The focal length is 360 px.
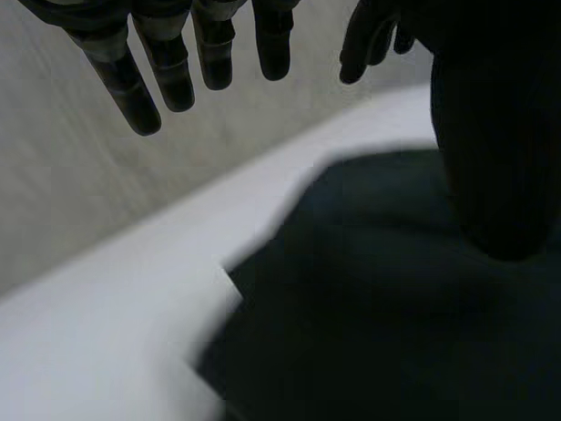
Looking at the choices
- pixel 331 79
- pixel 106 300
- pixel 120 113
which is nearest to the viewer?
pixel 106 300

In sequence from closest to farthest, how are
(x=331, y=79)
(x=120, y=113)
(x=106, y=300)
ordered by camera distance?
1. (x=106, y=300)
2. (x=120, y=113)
3. (x=331, y=79)

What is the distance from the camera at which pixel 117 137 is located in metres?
0.585

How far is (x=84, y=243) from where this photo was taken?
57.8cm

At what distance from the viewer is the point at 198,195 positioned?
0.657 meters

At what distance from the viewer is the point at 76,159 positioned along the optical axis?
558 millimetres

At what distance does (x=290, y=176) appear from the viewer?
582 millimetres

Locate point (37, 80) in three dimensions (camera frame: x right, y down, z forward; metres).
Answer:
(-0.350, -0.188, 0.517)

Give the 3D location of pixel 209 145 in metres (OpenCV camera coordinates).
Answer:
(-0.134, -0.122, 0.675)

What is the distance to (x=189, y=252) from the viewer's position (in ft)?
1.500

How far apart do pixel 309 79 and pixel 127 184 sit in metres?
0.441

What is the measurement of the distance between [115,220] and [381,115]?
0.536 meters

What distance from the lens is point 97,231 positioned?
23.15 inches

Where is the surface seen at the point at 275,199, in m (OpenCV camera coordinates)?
(-0.007, -0.016, 0.517)

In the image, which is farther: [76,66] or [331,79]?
[331,79]

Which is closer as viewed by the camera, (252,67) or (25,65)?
(25,65)

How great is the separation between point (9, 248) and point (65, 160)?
15.0 cm

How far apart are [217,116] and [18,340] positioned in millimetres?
459

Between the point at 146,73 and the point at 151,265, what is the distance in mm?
333

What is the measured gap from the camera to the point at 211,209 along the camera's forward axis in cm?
57.0

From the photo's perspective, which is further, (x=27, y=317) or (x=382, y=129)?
(x=382, y=129)

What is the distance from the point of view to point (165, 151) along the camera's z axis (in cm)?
63.2

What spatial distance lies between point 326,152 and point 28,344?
1.611ft
